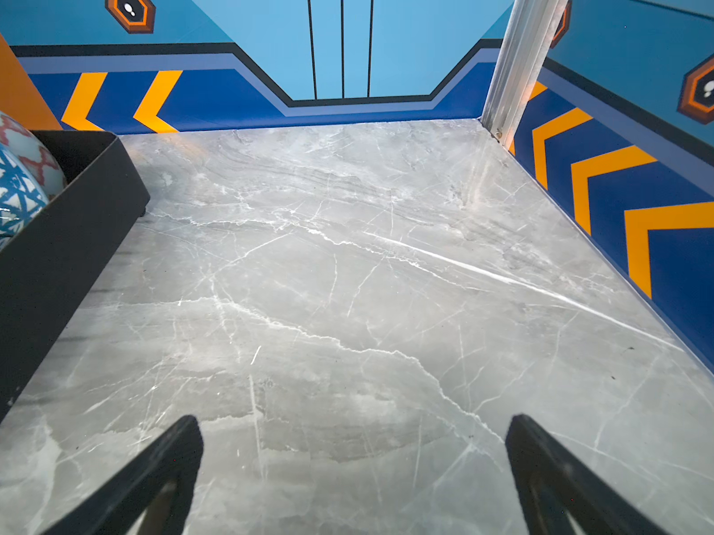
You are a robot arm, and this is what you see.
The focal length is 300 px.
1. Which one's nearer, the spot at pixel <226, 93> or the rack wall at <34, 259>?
rack wall at <34, 259>
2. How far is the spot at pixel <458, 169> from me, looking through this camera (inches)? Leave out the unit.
13.0
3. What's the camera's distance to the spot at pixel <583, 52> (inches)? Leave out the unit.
12.4
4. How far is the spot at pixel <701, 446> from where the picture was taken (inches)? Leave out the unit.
6.5
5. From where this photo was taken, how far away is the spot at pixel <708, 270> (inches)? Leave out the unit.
9.3
